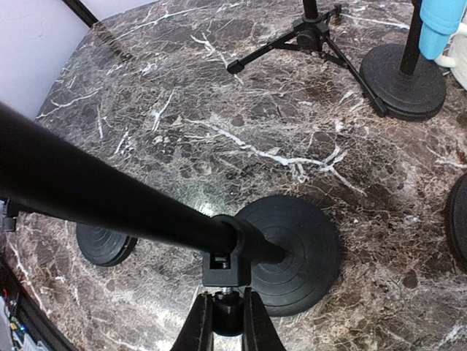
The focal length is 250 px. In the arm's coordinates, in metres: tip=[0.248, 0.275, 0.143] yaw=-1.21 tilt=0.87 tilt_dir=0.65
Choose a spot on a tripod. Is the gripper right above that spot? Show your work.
Tripod: pixel (44, 177)
Where the gripper would land: (227, 303)
Error right in the image ≈ -0.002 m
Error up in the image ≈ 0.025 m
Image right, in the arm's axes = (cos(yaw), sin(yaw)) = (cos(-1.21), sin(-1.21)) = (0.353, -0.936)
Image up, in the arm's axes = (-sin(yaw), cos(yaw)) = (0.936, 0.353)
Move = error right · image right + error up · image up = -0.002 · (0.353, -0.936) + 0.025 · (0.936, 0.353) = (0.023, 0.011) m
Target = tip + move = (0.248, 0.275) + (0.023, 0.011) = (0.271, 0.286) m
Distance to move = √(0.023² + 0.011²) = 0.025 m
Lined up (within 0.02 m)? 0.025 ≥ 0.02, so no
